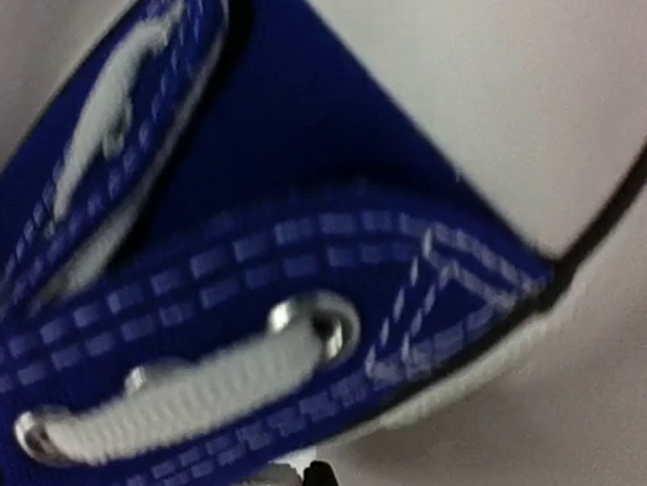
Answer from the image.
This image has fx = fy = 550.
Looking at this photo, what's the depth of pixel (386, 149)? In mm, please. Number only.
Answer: 55
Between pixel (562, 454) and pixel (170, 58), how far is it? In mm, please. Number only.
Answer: 90
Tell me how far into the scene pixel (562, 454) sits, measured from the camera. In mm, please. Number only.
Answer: 86
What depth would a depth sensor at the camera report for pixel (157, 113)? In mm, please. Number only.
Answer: 70
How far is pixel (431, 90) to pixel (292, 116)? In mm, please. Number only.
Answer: 16
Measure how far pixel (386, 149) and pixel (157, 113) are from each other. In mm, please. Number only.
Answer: 33
